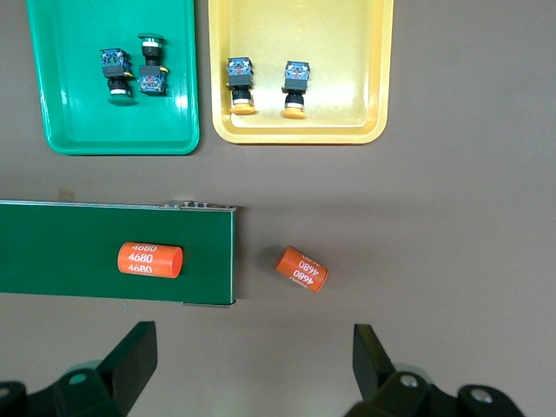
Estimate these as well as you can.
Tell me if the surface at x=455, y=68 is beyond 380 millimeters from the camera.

yes

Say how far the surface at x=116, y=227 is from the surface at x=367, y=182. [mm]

That's roughly 403 millimeters.

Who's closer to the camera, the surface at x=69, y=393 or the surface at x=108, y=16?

The surface at x=69, y=393 is nearer.

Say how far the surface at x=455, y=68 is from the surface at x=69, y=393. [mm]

About 595 millimeters apart.

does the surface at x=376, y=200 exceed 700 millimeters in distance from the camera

no

